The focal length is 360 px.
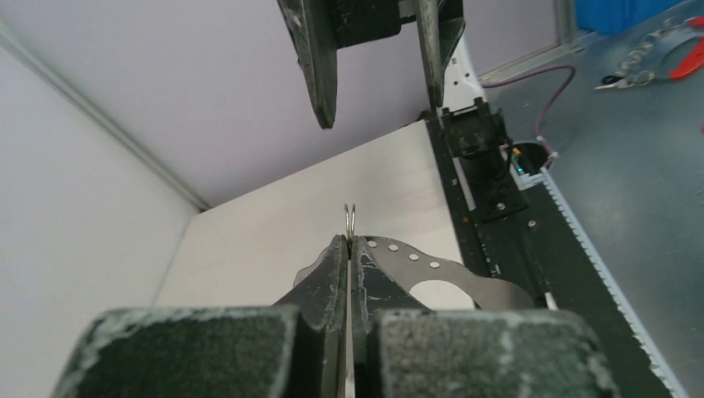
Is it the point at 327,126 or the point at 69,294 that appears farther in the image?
the point at 69,294

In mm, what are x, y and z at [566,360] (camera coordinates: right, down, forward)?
(18, 14, 31)

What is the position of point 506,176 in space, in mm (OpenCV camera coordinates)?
(248, -39, 577)

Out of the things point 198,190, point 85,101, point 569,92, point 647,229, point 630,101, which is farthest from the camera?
point 198,190

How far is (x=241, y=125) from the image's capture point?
89.2 centimetres

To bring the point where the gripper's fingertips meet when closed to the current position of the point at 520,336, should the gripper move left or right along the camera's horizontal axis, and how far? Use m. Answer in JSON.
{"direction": "right", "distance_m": 0.017}

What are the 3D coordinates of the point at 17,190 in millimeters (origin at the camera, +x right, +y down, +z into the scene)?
(-630, -19, 663)

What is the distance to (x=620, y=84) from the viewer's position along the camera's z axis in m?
0.597

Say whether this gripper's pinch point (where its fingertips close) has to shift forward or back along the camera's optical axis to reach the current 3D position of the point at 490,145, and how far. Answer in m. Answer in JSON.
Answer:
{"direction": "forward", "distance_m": 0.354}

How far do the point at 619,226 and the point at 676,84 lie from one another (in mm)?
287

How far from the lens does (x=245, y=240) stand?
0.828 metres

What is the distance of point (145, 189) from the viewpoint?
3.035 feet

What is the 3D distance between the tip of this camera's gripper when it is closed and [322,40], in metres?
0.090

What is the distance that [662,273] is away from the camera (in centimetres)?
39.5

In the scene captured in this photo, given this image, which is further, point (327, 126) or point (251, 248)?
point (251, 248)

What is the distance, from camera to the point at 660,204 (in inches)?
17.48

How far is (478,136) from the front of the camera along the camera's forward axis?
1.648 feet

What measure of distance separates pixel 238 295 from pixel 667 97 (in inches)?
31.88

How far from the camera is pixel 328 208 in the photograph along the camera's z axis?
76.2cm

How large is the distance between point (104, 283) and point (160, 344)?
89.5 centimetres

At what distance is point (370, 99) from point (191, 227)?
60.3 centimetres

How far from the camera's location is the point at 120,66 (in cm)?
78.4

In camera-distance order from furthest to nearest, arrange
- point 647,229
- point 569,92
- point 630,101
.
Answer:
point 569,92
point 630,101
point 647,229

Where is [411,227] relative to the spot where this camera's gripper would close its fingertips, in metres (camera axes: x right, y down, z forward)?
(0.101, 0.029, 0.469)

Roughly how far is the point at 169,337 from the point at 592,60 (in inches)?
33.33

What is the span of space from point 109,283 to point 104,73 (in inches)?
18.42

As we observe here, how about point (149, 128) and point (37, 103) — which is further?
point (149, 128)
